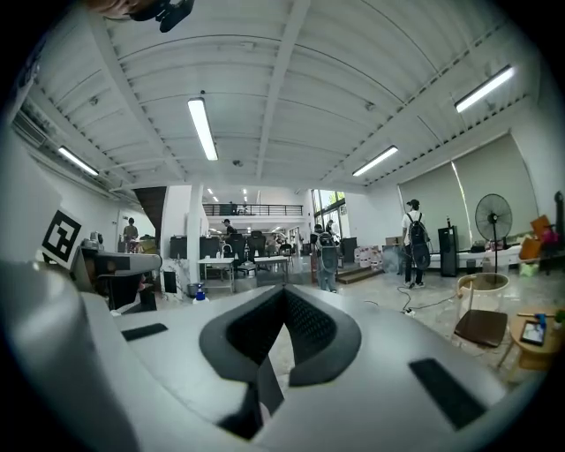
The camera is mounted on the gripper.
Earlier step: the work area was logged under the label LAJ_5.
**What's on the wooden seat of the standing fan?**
The standing fan has no seat.

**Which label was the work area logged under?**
LAJ_5

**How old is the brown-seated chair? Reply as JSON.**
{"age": null, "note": "can't tell from the photo"}

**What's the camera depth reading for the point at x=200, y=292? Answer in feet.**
1.2 ft

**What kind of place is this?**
It is a large indoor workspace with white walls and a high white ceiling.

